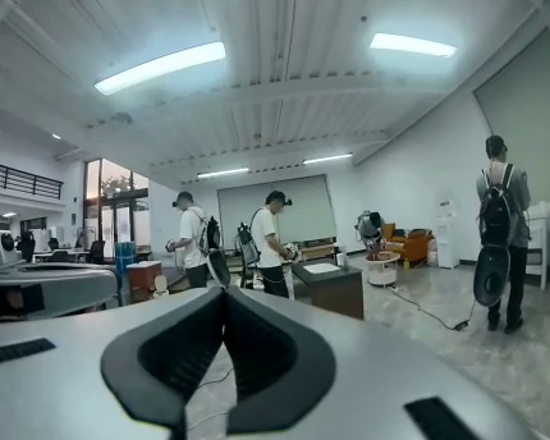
Looking at this photo, what's the depth of the spot at pixel (284, 124)? Roughly is fine. Write numbers in words. three hundred twenty-two centimetres
How long would a straight line from the spot at pixel (262, 228) to the spot at pixel (293, 106) be? Roughly is fine. Write numbers in words. one hundred ninety-nine centimetres
Farther one, the spot at pixel (384, 278) or the spot at pixel (293, 106)? the spot at pixel (384, 278)
